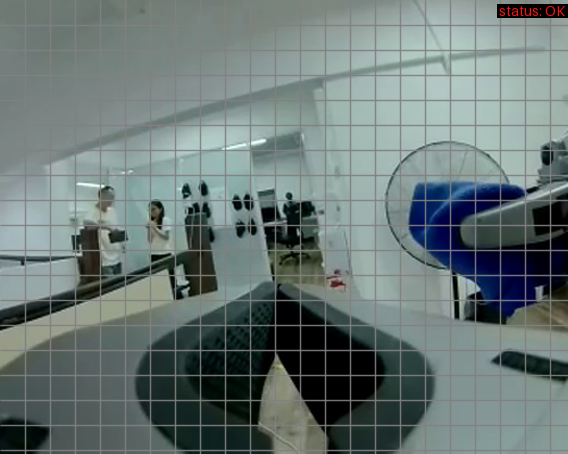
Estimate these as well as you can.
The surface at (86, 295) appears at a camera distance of 0.85 meters.
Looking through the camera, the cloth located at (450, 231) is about 0.16 meters away.
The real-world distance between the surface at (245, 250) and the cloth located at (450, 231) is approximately 3.90 meters.
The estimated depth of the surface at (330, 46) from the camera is 1.54 meters.
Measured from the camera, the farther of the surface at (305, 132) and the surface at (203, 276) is the surface at (305, 132).
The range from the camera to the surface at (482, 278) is 0.16 meters.
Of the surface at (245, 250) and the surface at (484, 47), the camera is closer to the surface at (484, 47).
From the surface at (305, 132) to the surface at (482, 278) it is 3.68 meters.
